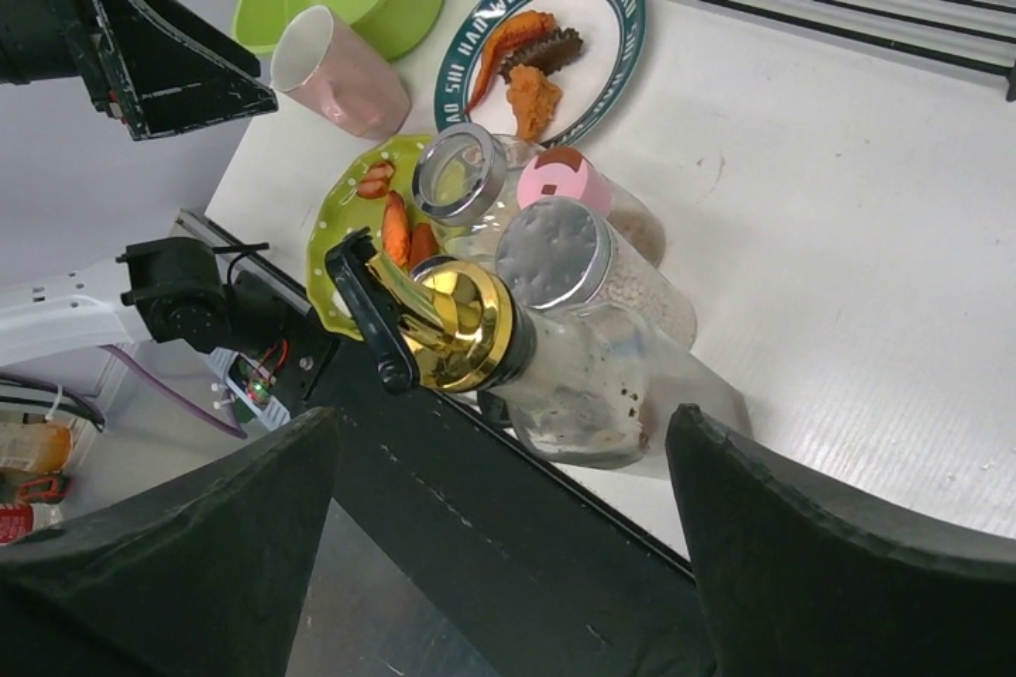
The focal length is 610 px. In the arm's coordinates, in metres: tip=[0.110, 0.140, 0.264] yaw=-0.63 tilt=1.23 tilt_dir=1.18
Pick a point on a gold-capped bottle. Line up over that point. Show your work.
Gold-capped bottle: pixel (529, 367)
Where the gripper would land: (747, 474)
Error right in the image ≈ -0.006 m
Error up in the image ≈ 0.018 m
Image right, in the arm's axes = (cos(yaw), sin(yaw)) = (cos(-0.63), sin(-0.63)) = (0.808, -0.589)
Image up, in the arm's axes = (-sin(yaw), cos(yaw)) = (0.589, 0.808)
Move = error right · image right + error up · image up = -0.006 · (0.808, -0.589) + 0.018 · (0.589, 0.808) = (0.006, 0.018) m
New position = tip + move = (0.110, 0.140) + (0.006, 0.018) = (0.116, 0.158) m
Distance to move = √(0.006² + 0.018²) = 0.019 m
Lined up to begin with (within 0.02 m)? 0.019 < 0.02, so yes
